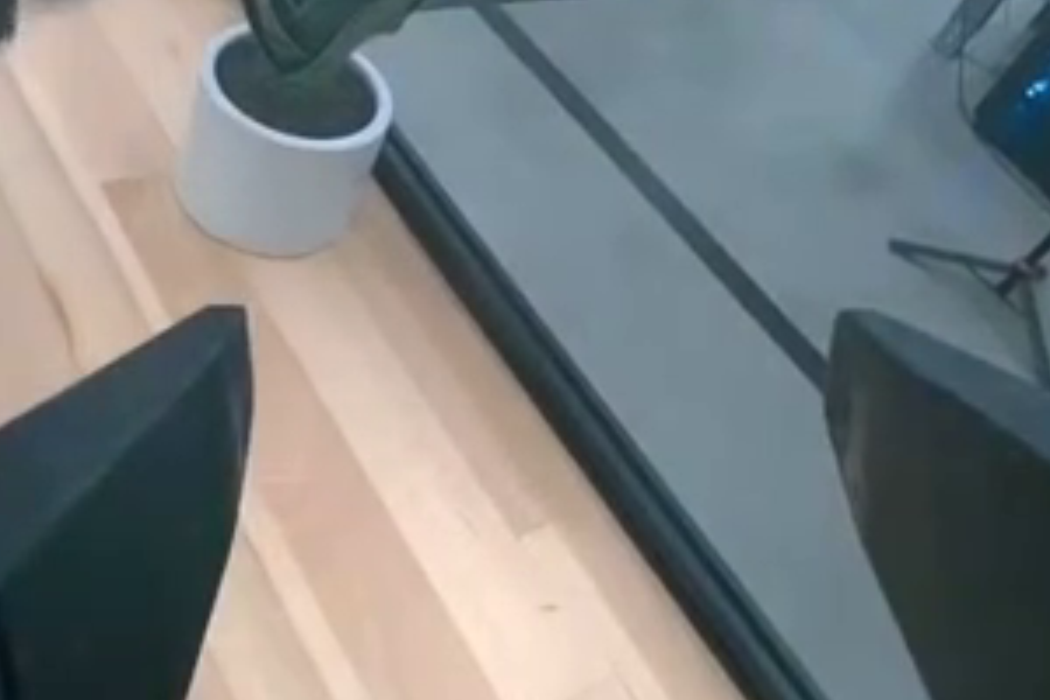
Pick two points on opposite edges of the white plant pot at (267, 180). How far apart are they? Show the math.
True size ≈ 8.9 cm
Edges: (189, 123), (368, 171)
Size in pixels = sqrt((368 - 189)^2 + (171 - 123)^2) = 185 px
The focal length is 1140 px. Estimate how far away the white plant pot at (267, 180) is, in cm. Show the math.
Distance = focal length * true size / size in pixels = 1140 * 8.9 / 185 = 54.8 cm
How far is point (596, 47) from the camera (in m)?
2.644
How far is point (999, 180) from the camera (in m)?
2.819
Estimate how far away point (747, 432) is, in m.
1.907
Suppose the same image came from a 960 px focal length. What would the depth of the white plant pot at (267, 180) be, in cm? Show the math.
Distance = focal length * true size / size in pixels = 960 * 8.9 / 185 = 46.2 cm
